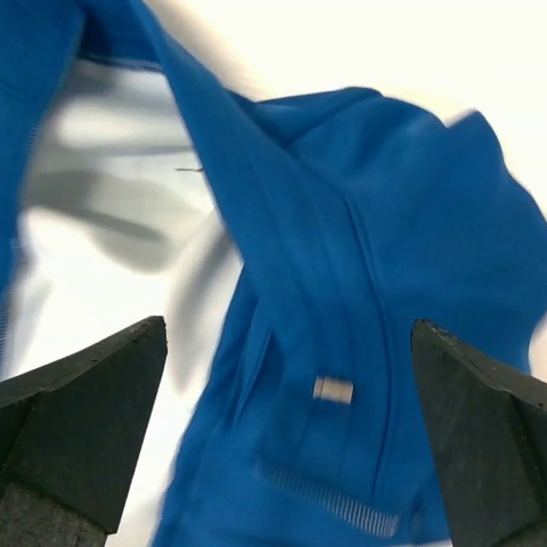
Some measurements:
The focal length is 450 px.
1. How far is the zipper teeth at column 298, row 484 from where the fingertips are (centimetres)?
13.0 cm
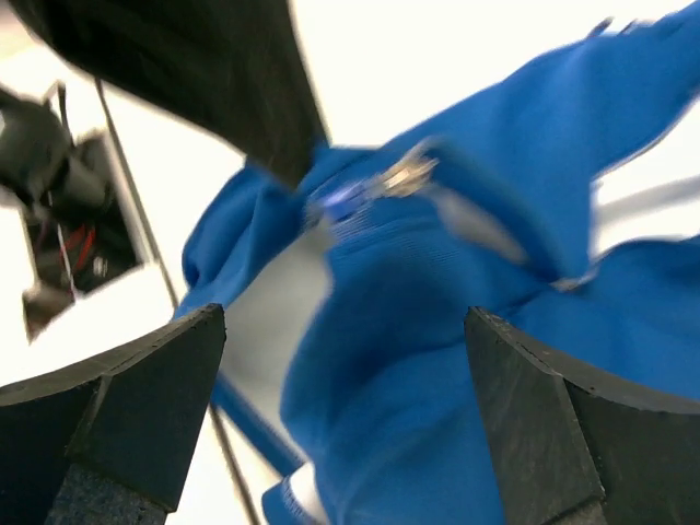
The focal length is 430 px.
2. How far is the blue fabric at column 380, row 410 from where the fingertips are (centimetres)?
11.9 cm
